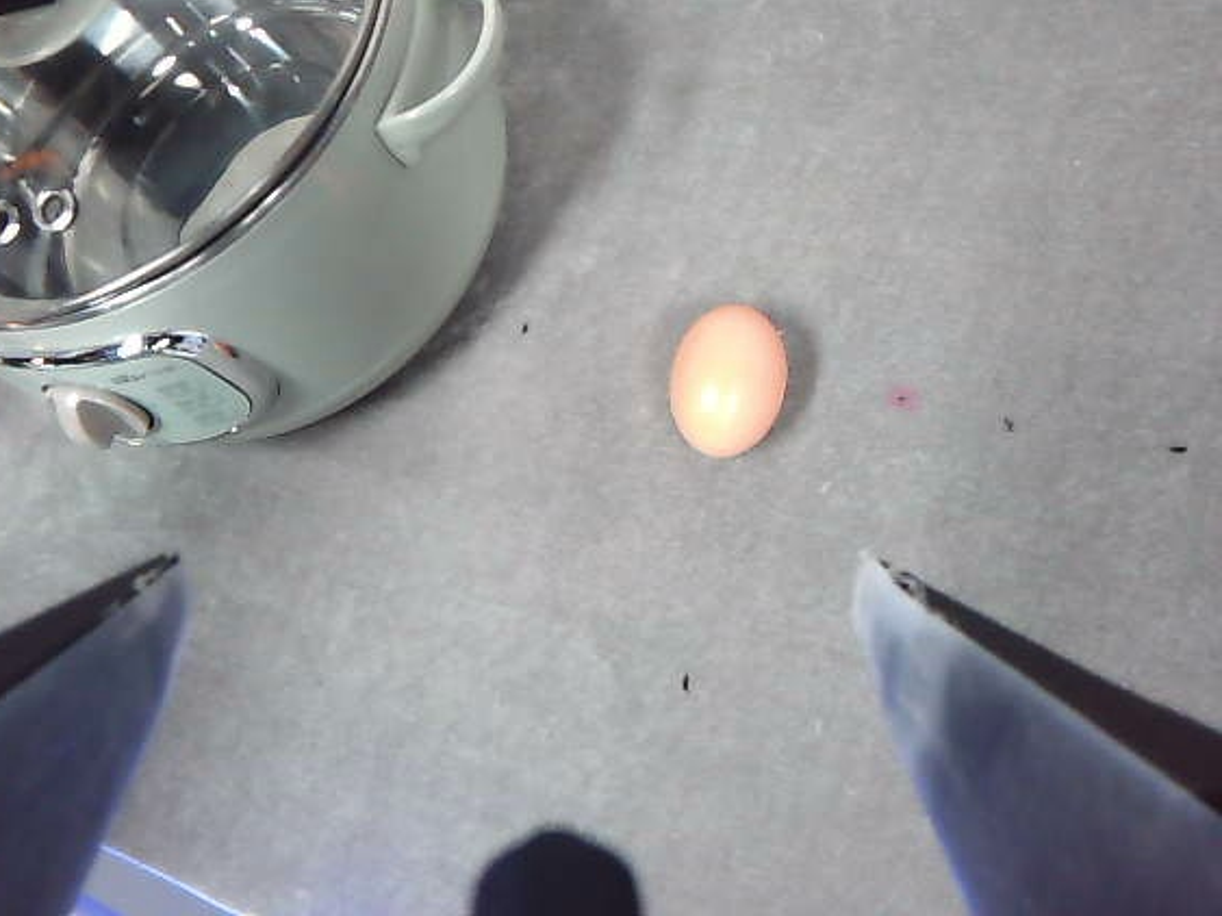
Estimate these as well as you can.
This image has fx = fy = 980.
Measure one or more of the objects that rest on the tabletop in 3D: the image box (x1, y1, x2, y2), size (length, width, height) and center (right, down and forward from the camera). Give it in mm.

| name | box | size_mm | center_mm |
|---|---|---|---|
| brown egg | [671, 304, 788, 458] | [55, 40, 36] | [46, -26, 373] |

